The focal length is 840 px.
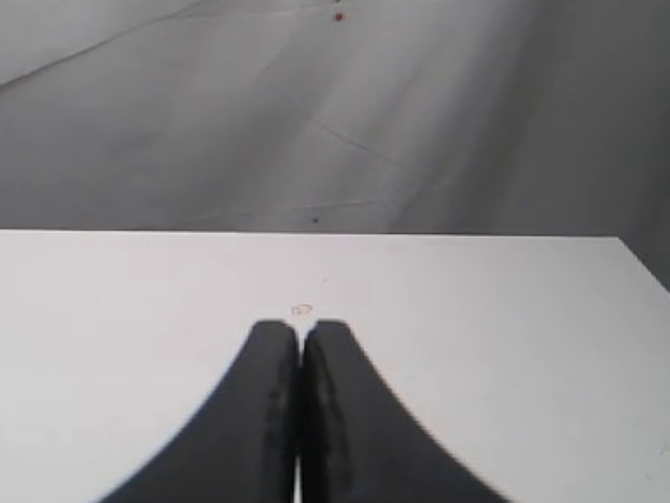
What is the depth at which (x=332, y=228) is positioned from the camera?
3.389 ft

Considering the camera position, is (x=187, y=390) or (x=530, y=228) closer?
(x=187, y=390)

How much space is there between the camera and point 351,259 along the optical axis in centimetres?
68.9

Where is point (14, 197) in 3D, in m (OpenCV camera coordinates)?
(-0.379, -0.063, 0.980)

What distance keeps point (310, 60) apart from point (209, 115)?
13.2 cm

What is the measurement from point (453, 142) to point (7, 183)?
527 millimetres

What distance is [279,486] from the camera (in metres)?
0.077

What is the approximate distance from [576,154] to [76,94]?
23.23 inches

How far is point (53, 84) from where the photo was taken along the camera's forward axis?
0.920 m

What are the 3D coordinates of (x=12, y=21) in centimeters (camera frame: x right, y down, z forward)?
(-34.8, -24.8, 88.2)

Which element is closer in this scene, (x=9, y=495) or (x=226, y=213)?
(x=9, y=495)

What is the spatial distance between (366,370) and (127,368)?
1.486ft

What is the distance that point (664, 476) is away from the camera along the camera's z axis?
0.470 m

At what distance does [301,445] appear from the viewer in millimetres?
107

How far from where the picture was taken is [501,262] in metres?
0.698

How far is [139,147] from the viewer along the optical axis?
0.965 m

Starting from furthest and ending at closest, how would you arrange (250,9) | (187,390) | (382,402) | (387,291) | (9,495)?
(250,9) → (387,291) → (187,390) → (9,495) → (382,402)

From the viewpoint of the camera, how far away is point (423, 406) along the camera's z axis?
0.513 meters

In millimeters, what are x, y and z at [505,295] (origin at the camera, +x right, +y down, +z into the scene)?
(127, 32, 646)

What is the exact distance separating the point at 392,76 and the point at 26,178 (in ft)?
1.453

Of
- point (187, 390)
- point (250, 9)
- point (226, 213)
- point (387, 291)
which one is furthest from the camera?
point (226, 213)

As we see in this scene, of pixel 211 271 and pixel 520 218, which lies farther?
pixel 520 218

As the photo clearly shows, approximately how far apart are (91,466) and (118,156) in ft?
1.898
